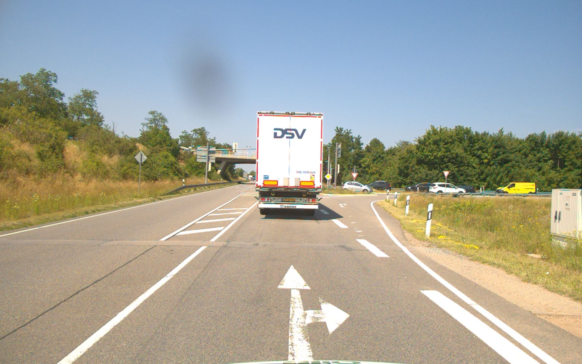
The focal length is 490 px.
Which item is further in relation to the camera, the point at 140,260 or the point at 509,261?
the point at 509,261

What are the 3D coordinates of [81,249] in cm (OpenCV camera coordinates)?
(-450, 140, 1028)

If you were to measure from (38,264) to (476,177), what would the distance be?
75736mm

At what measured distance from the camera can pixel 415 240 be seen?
1384cm

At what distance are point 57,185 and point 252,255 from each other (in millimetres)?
23340

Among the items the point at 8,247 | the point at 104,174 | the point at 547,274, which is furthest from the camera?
the point at 104,174

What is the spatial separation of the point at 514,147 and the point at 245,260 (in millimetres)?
79870

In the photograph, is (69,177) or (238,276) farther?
(69,177)

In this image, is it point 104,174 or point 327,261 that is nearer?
point 327,261

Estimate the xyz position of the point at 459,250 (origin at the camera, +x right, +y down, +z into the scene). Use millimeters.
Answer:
(3723, 1536, 11094)

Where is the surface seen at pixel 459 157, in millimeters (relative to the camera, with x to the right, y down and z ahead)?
(25744, -3278, 76942)

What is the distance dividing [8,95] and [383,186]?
173 ft

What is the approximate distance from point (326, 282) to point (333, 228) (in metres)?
8.56

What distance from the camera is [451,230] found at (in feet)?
54.5

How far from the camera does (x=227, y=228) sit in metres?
15.0

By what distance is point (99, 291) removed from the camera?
21.6 feet

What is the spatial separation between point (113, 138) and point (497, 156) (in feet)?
185

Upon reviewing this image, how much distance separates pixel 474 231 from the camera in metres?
15.5

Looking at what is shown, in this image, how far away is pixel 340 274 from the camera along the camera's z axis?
807cm

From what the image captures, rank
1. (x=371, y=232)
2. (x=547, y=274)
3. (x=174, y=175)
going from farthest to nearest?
(x=174, y=175) > (x=371, y=232) > (x=547, y=274)

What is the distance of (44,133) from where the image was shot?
3377 cm

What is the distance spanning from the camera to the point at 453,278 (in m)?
7.91

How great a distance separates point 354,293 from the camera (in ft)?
22.1
